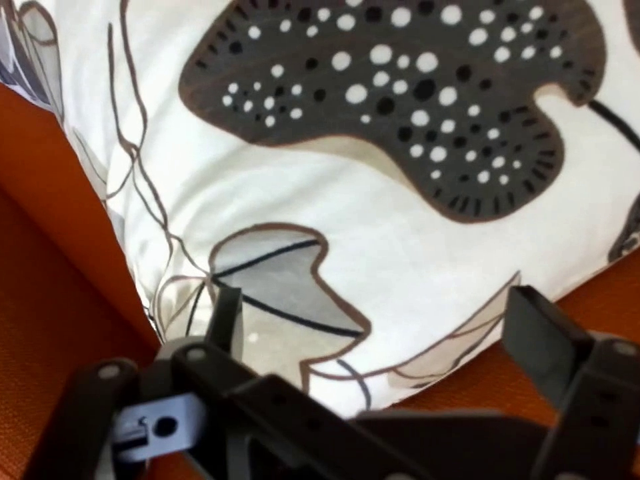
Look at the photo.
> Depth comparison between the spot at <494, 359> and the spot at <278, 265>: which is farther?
The spot at <494, 359>
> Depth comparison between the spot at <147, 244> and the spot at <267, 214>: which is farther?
The spot at <147, 244>
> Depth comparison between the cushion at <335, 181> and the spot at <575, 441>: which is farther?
The cushion at <335, 181>
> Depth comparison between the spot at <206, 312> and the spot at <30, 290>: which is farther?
The spot at <30, 290>
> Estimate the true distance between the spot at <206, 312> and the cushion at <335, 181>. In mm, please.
82 millimeters
